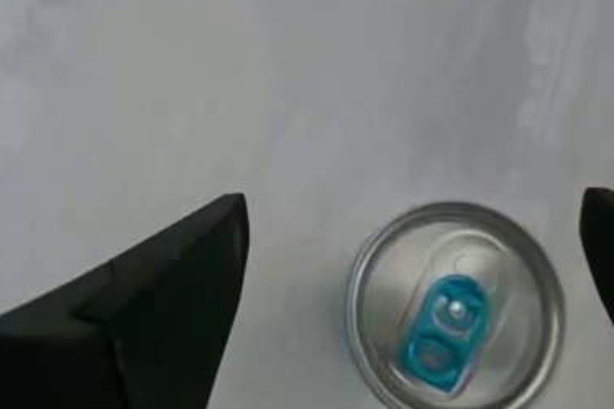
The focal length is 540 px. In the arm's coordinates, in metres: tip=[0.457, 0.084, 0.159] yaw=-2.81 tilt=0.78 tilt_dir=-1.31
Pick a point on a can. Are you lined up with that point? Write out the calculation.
Can: at (453, 293)
Where the gripper would land if it went straight down: (403, 248)
Error right in the image: about 0.011 m
Error up in the image: about -0.010 m
Image right, in the arm's axes = (cos(yaw), sin(yaw)) = (cos(-2.81), sin(-2.81)) = (-0.946, -0.326)
Image up, in the arm's axes = (-sin(yaw), cos(yaw)) = (0.326, -0.946)
Move = error right * image right + error up * image up = 0.011 * (-0.946, -0.326) + (-0.010) * (0.326, -0.946) = (-0.014, 0.006) m
Target = tip + move = (0.457, 0.084) + (-0.014, 0.006) = (0.443, 0.090) m
Length of the move = sqrt((-0.014)^2 + 0.006^2) = 0.015 m
Lined up (within 0.02 m)? 0.015 < 0.02, so yes
